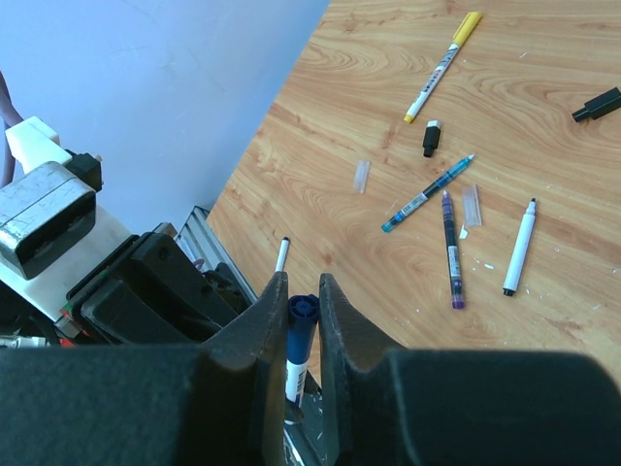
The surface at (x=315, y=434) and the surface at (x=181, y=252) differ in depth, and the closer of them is the surface at (x=181, y=252).
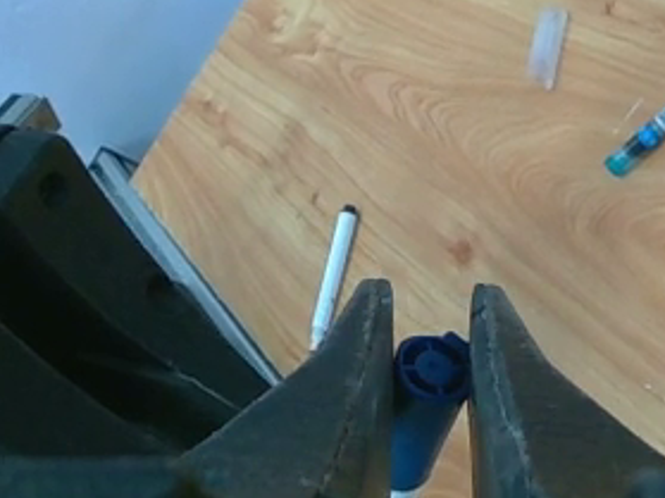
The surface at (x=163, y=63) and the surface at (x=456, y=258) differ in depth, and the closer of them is the surface at (x=456, y=258).
